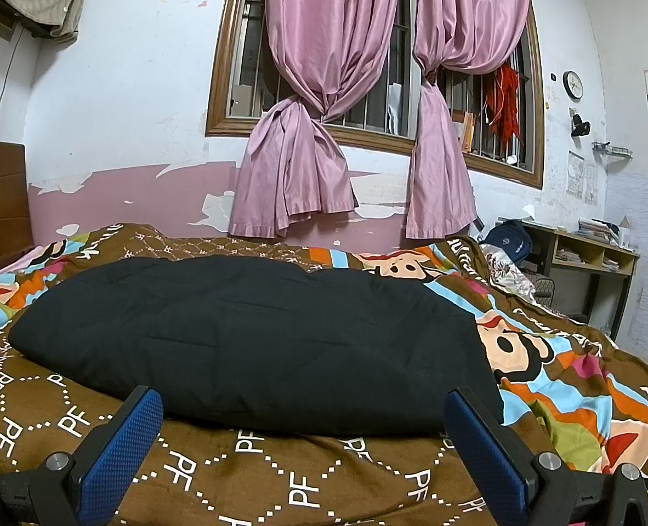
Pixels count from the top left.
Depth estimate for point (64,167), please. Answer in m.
~1.11 m

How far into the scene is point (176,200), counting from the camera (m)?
~1.27 m

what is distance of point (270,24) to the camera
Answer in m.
~1.12 m

